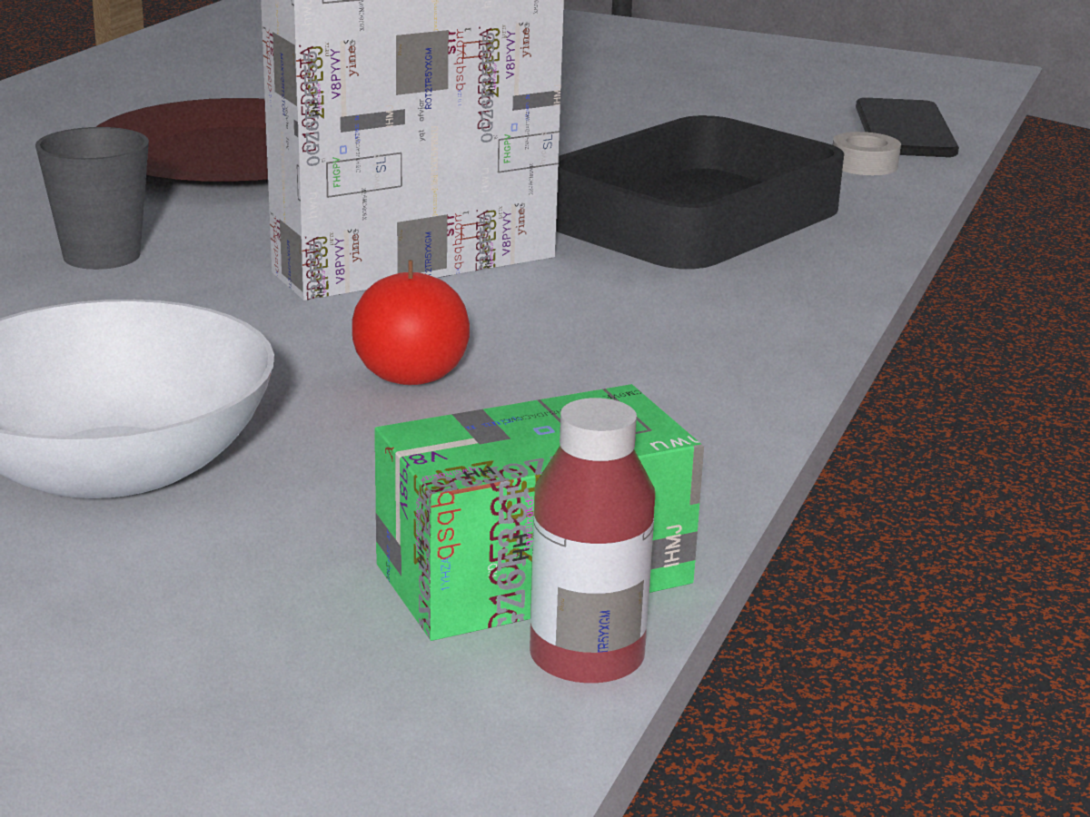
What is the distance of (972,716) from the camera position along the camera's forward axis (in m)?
1.818

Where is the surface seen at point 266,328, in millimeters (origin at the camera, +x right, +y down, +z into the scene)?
(-166, -48, 1036)

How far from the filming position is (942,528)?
2179mm

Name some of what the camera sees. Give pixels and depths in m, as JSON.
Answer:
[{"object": "phone", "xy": [908, 125], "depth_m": 1.438}, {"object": "bowl", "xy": [123, 391], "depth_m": 0.919}]

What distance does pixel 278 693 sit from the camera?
70.1 centimetres

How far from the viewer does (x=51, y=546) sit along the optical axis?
800 millimetres

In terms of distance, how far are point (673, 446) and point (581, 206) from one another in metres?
0.454

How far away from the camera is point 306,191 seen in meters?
1.047

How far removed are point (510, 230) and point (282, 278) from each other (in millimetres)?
150

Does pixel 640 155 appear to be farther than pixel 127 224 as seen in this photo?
Yes

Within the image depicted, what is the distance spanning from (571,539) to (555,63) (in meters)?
0.492

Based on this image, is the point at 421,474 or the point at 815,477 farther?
the point at 815,477

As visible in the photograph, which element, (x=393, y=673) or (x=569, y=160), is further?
(x=569, y=160)

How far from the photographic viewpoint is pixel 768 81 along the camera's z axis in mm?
1584

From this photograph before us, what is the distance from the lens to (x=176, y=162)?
1.305 metres

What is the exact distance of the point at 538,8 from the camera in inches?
42.39

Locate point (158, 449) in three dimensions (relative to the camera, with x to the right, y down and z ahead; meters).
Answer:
(-0.176, 0.019, 0.795)

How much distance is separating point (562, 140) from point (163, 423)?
0.582 meters
